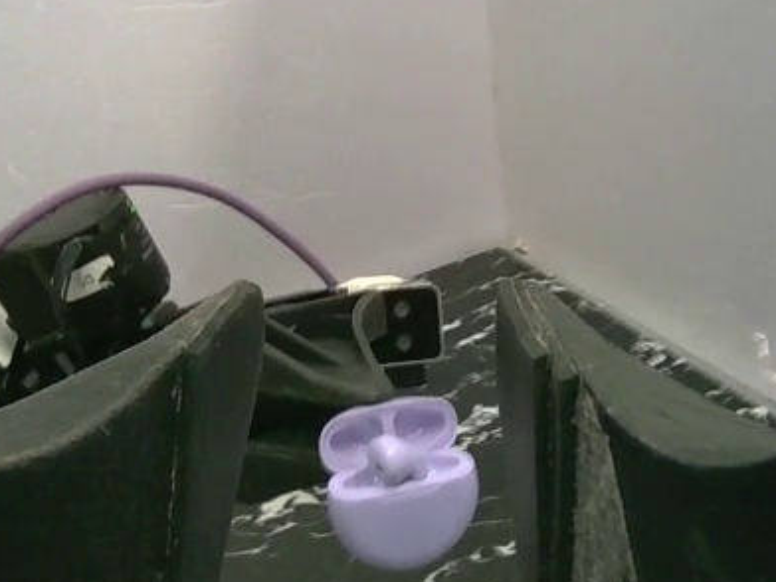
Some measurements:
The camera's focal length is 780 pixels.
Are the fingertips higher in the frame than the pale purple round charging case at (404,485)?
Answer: Yes.
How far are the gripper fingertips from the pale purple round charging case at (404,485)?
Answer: Distance is 0.120 m.
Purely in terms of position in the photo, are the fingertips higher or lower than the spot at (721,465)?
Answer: The fingertips are higher in the photo.
